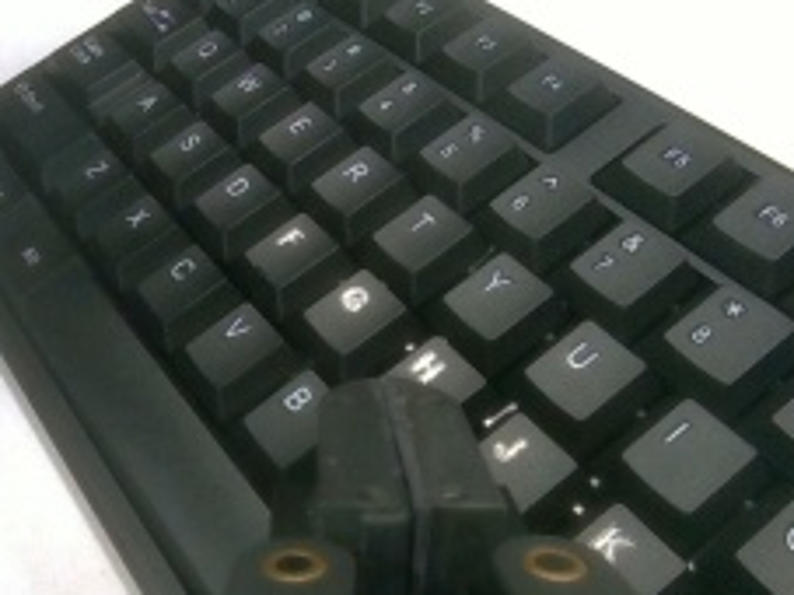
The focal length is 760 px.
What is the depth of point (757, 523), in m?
0.100
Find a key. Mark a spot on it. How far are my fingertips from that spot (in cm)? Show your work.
Where the fingertips would meet: pixel (373, 432), depth ≈ 11.2 cm
Key: pixel (498, 309), depth ≈ 12.3 cm
Ahead = object depth − fingertip depth = 12.3 − 11.2 = 1.1 cm
Right of the fingertips ≈ 2.1 cm
Down from the fingertips ≈ -1.9 cm
Straight-line distance = √(ahead² + right² + down²) = √(1.1² + 2.1² + (-1.9)²) = 3.0 cm
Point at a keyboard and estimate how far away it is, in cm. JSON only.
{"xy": [313, 187], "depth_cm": 14.5}
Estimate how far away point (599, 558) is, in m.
0.068
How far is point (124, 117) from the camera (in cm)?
16.8
